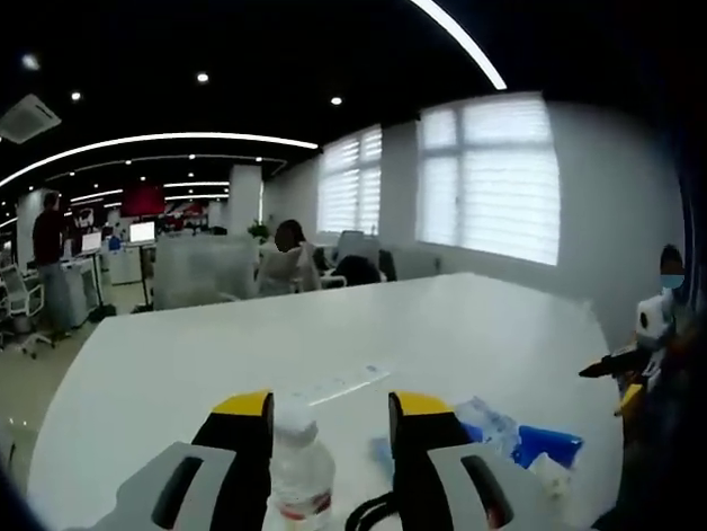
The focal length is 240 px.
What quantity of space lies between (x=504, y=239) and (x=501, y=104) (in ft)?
4.86

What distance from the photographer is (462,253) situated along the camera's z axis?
2.25 meters

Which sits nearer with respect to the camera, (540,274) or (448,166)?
(540,274)

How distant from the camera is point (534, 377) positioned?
15.81 inches

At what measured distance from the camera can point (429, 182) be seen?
2.60 m

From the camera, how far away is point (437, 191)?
2523 mm

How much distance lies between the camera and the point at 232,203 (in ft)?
15.19

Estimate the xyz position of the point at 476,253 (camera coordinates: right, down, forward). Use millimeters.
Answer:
(1209, -135, 2119)

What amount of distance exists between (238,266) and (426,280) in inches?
39.76

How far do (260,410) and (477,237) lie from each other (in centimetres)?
247.3

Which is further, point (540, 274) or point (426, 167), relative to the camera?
point (426, 167)

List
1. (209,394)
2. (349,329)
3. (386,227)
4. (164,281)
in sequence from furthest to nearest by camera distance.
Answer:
(386,227)
(164,281)
(349,329)
(209,394)

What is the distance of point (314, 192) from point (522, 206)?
3.74 metres

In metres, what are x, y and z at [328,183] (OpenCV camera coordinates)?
(-0.456, -1.519, 4.209)

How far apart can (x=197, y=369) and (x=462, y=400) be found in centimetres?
54.0

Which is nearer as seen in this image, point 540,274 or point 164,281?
point 164,281

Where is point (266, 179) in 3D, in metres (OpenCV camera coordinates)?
(-2.116, -2.130, 5.335)

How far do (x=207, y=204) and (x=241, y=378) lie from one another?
5.53m

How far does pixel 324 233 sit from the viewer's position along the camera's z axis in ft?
14.04

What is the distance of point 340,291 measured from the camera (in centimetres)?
104.1

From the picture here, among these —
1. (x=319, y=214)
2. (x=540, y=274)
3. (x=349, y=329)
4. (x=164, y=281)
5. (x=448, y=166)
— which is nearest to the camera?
(x=349, y=329)

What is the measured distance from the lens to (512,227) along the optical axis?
6.066ft

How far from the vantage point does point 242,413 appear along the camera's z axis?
0.240 ft
